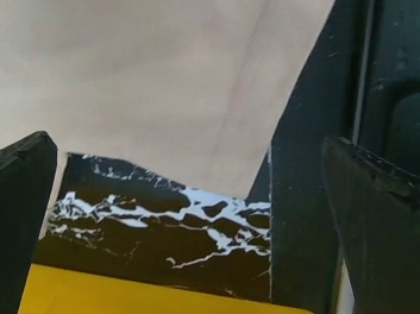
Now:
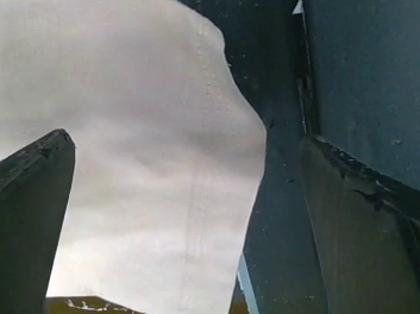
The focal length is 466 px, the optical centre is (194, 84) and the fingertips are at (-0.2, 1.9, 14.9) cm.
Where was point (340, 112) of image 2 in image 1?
out of view
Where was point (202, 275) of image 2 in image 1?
[237, 140]
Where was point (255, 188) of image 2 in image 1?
[307, 53]
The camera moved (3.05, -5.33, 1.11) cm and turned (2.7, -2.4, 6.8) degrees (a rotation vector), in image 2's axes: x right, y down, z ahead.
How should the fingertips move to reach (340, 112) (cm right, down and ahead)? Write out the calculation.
Same point in image 1: out of view, so can't triangulate
Depth by eye ≈ 15.6 cm
Right of the camera = (x - centre x) · depth / focal length = (340 - 194) · 15.6 / 466 = 4.9 cm
Down from the camera = (y - centre y) · depth / focal length = (112 - 84) · 15.6 / 466 = 0.9 cm
Offset = (right, down, depth) - fingertips = (4.9, 0.9, 15.6) - (-0.2, 1.9, 14.9) = (5.1, -1.0, 0.7) cm
Between the fingers? no
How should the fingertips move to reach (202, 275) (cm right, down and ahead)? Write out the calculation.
Same point in image 1: (237, 140)
Lens distortion: small
With the camera's turn undone = (237, 140) rotated by (-2.7, 2.4, -6.8) degrees = (265, 156)
Disparity in y = 156 - 275 = -119 px
Pixels from centre = 156 - 84 = 72 px
Depth = (focal length · move down - pixels from centre · move ahead) / disparity = (466 · (-5.33) - 72 · 1.11) / (-119) = (-2483.78 - 79.92) / (-119) = -2563.7 / (-119) = 21.5 cm
Right of the camera = (x - centre x) · depth / focal length = (202 - 194) · 21.5 / 466 = 0.4 cm
Down from the camera = (y - centre y) · depth / focal length = (275 - 84) · 21.5 / 466 = 8.8 cm
Offset = (right, down, depth) - fingertips = (0.4, 8.8, 21.5) - (-0.2, 1.9, 14.9) = (0.6, 6.9, 6.6) cm
Between the fingers? no
